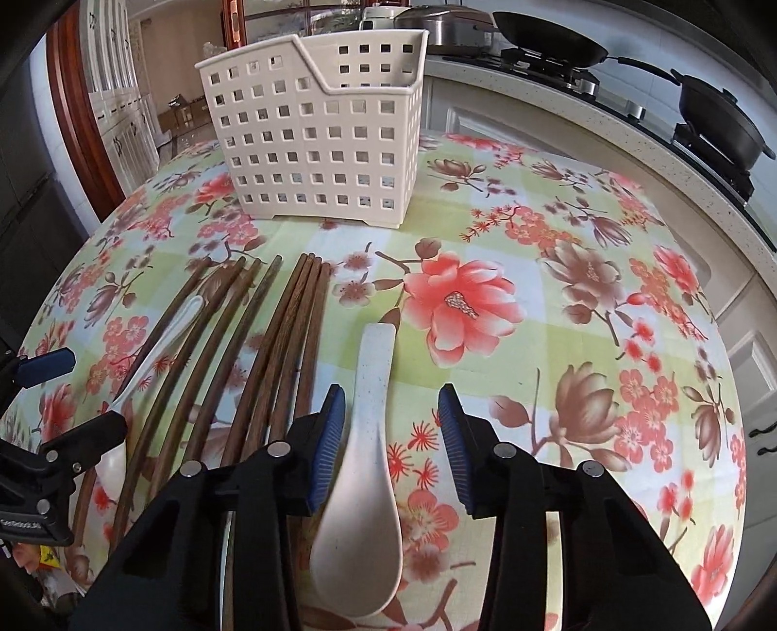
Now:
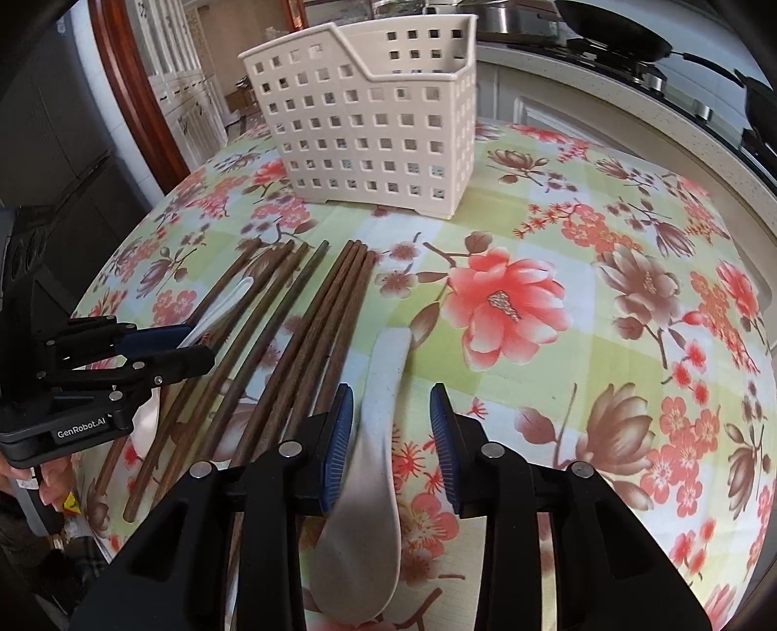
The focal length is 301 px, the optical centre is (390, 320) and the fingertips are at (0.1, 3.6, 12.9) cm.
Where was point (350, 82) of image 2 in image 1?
[307, 95]
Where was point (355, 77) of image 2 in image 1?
[312, 90]
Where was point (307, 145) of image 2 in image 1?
[257, 160]
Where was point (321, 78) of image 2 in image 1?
[277, 91]
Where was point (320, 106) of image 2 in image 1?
[274, 119]
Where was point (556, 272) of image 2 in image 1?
[504, 270]
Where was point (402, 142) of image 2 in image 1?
[354, 154]
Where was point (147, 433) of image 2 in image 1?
[116, 473]
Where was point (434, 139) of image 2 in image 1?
[386, 150]
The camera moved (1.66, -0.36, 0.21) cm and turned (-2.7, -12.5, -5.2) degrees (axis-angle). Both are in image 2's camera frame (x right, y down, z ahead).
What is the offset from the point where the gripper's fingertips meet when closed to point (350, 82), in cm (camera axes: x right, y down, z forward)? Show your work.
Match in image 1: (307, 95)
Lens distortion: too large to triangulate
Depth ≈ 13.7 cm
Right of the camera ≈ -2.4 cm
Down from the camera ≈ -14.3 cm
From the fingertips = (right, down, depth) - fingertips = (-2.4, -14.3, 13.7) - (0.1, 3.6, 12.9) = (-2.5, -17.9, 0.8) cm
Would the fingertips close on that exact spot? no
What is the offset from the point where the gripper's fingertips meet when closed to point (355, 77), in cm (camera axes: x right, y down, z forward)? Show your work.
Match in image 1: (312, 90)
Lens distortion: too large to triangulate
Depth ≈ 13.3 cm
Right of the camera ≈ -2.1 cm
Down from the camera ≈ -14.3 cm
From the fingertips = (right, down, depth) - fingertips = (-2.1, -14.3, 13.3) - (0.1, 3.6, 12.9) = (-2.2, -17.9, 0.4) cm
Would the fingertips close on that exact spot? no
